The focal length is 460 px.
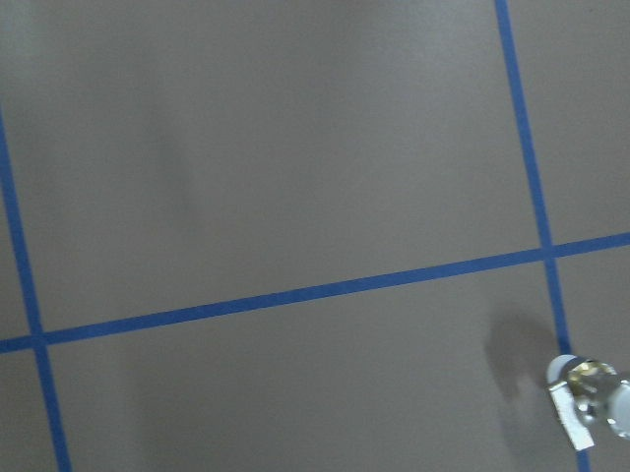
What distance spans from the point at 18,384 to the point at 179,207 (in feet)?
0.598

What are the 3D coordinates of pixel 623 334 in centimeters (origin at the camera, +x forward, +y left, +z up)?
(37.0, -25.1, -7.9)

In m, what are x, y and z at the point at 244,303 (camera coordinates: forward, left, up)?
(0.356, 0.055, -0.051)

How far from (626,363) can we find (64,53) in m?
0.512

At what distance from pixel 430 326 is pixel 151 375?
0.220 m

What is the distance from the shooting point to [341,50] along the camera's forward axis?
35.6 centimetres

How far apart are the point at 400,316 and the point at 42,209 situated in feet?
0.944

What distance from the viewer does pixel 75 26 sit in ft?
1.160

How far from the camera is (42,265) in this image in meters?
0.348

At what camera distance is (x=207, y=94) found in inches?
13.83

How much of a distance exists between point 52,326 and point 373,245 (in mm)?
255

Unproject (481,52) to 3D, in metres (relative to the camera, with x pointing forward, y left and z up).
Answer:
(0.359, -0.131, 0.146)

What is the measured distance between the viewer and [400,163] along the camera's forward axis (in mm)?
357

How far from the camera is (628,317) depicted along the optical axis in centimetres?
36.9

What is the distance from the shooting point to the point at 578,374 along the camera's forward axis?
34.7 cm

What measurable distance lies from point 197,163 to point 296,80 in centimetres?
10.1

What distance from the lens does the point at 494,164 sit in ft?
1.172

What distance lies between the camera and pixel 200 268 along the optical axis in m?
0.353
